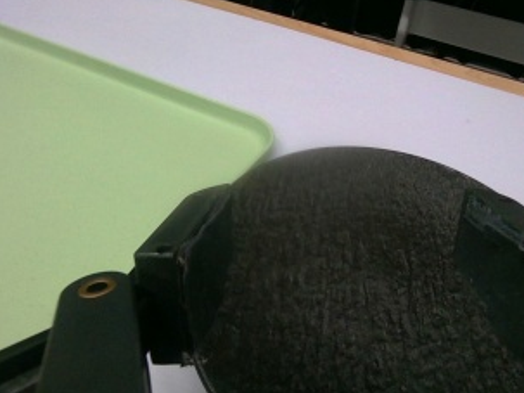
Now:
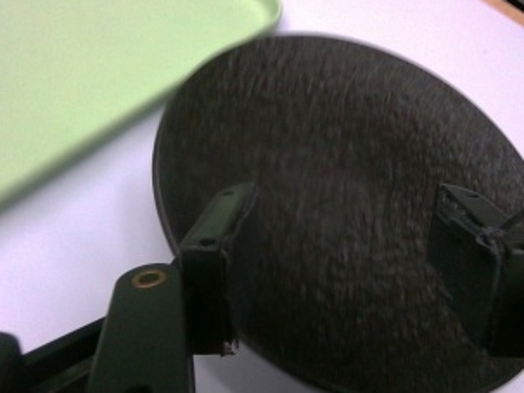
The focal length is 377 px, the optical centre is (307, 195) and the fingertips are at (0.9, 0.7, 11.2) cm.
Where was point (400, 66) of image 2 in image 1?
[390, 158]
